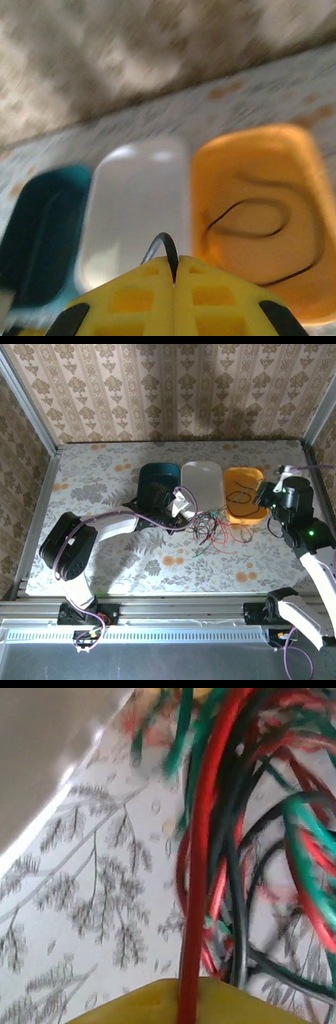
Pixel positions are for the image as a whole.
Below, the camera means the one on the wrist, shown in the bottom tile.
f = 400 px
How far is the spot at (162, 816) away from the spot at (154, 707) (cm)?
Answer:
roughly 6.7 cm
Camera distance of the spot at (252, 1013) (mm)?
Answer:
roughly 73 mm
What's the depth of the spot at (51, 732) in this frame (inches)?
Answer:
roughly 7.8 in
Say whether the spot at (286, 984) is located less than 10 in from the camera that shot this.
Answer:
yes
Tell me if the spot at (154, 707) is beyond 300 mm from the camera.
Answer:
no
